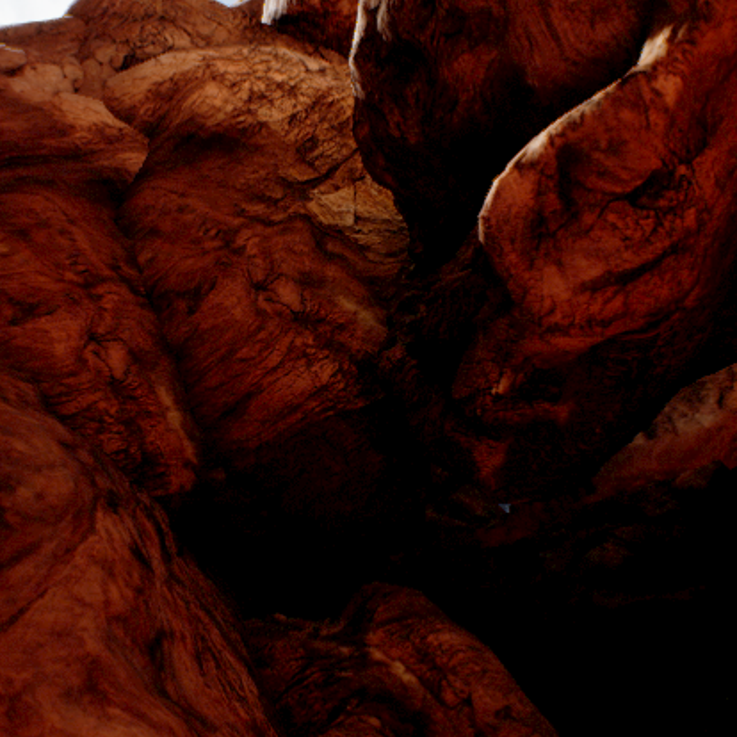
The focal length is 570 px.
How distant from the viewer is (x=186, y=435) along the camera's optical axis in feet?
50.9

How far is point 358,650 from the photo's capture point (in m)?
13.1

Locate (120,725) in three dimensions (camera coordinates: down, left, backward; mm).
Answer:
(4826, 3368, -7181)

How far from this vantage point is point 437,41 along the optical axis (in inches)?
446

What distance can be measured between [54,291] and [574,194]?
12.0 m

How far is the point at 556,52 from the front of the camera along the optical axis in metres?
9.50

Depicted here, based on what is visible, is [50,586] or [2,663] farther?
[50,586]

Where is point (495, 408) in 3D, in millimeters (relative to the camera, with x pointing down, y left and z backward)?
(783, -2359, -11321)

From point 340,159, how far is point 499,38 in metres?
9.70

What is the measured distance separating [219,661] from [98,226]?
38.6ft

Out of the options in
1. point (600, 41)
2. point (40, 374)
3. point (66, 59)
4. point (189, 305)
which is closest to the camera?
point (600, 41)

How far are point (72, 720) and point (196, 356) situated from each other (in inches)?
395

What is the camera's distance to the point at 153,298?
1559 cm

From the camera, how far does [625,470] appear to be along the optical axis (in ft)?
47.7

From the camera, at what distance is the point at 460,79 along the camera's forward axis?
11.4 metres

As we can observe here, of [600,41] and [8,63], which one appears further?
[8,63]

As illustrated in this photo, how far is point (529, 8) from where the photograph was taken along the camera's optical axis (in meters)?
9.57

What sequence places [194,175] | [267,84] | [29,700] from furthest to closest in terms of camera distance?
1. [267,84]
2. [194,175]
3. [29,700]

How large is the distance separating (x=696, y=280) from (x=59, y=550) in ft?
37.4

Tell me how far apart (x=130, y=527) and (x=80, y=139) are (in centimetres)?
1272

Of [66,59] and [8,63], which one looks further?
[66,59]

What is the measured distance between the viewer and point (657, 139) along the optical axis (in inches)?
336

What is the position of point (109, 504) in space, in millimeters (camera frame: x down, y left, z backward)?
(2651, 5066, -10453)
